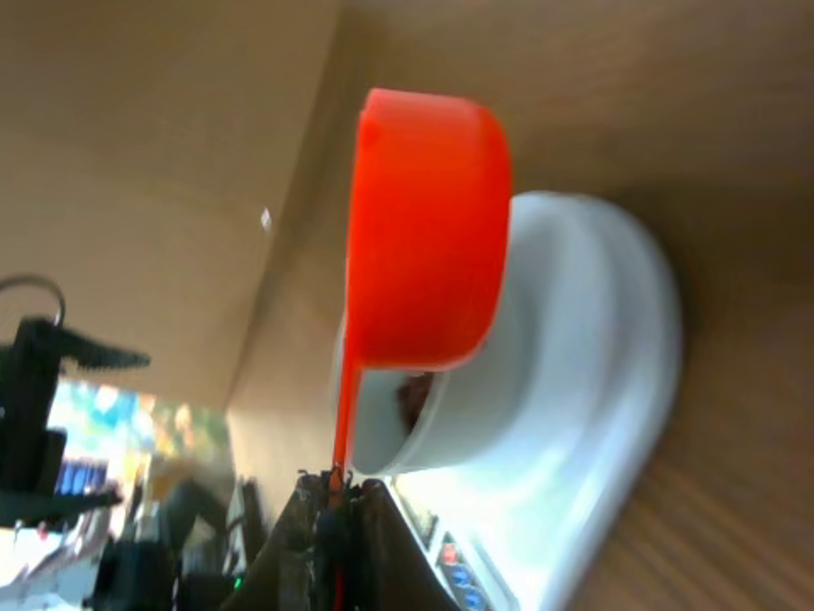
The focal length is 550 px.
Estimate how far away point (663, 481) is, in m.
0.205
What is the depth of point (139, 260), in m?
1.007
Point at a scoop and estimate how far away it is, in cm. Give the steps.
Pixel: (429, 206)
Endpoints: (346, 287), (497, 297)
Size in the image = √((497 - 346)² + (297 - 287)²) = 151 px
True size ≈ 2.8 cm
Distance from the camera = focal length · true size / size in the image = 550 · 2.8 / 151 = 10.2 cm
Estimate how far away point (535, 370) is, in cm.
22.5
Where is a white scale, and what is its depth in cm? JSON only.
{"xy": [562, 392], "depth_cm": 21.1}
